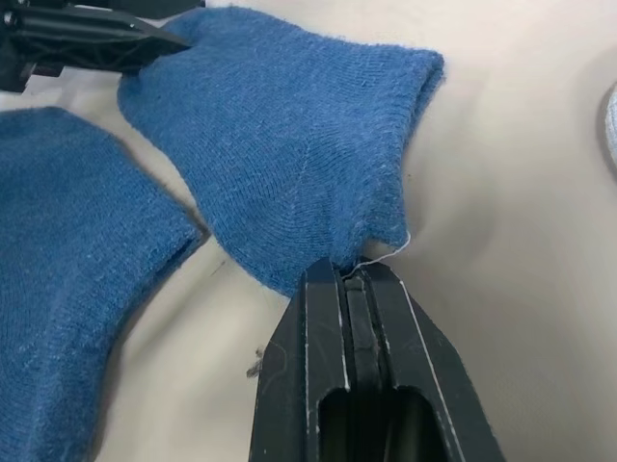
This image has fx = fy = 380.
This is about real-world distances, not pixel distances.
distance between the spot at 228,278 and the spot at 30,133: 0.129 m
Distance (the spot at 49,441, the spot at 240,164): 0.088 m
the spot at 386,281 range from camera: 0.082 m
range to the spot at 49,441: 0.092 m
